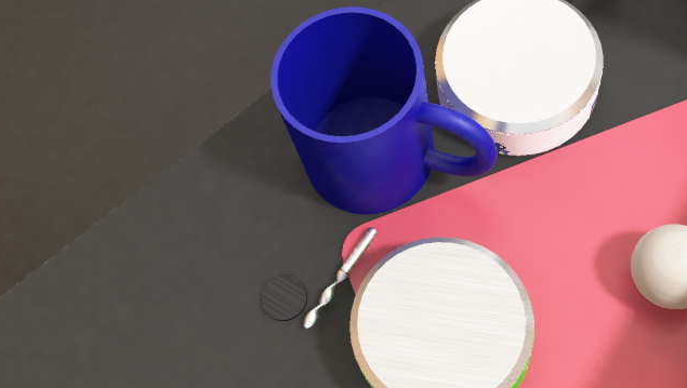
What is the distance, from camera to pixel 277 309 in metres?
0.50

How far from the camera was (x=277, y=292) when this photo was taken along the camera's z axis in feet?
1.64

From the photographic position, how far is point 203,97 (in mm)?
1531

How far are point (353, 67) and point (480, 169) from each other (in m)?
0.09

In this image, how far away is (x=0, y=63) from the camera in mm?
1609

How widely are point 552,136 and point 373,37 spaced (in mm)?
105

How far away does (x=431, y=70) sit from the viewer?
0.54 m

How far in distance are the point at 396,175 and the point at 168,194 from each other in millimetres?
135

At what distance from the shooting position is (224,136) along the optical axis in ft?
1.78

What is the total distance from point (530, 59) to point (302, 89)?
0.383 ft

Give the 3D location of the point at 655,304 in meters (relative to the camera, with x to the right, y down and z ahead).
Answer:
(0.146, 0.052, 0.459)

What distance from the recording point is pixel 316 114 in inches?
20.44

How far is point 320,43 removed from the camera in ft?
1.54

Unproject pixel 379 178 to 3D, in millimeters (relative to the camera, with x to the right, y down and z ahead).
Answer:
(17, -7, 469)
